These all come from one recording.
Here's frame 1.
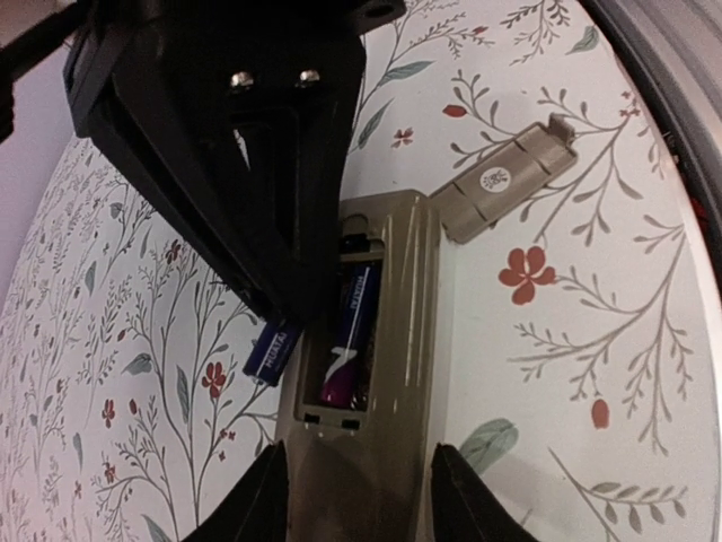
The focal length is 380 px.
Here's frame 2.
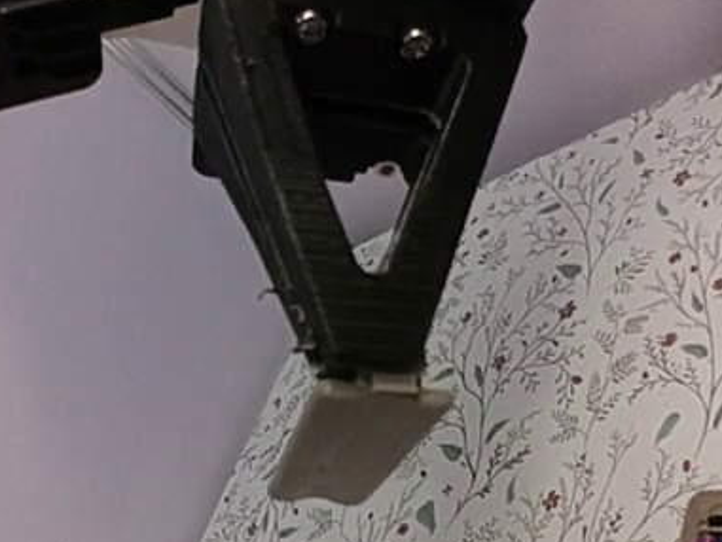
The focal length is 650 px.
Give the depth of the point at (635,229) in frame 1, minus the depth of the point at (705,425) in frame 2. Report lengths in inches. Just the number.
-10.3
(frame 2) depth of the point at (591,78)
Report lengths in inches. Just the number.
28.0
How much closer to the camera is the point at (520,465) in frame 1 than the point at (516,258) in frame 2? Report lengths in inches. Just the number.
21.8
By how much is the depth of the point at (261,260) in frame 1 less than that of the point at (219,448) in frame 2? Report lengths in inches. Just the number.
27.6
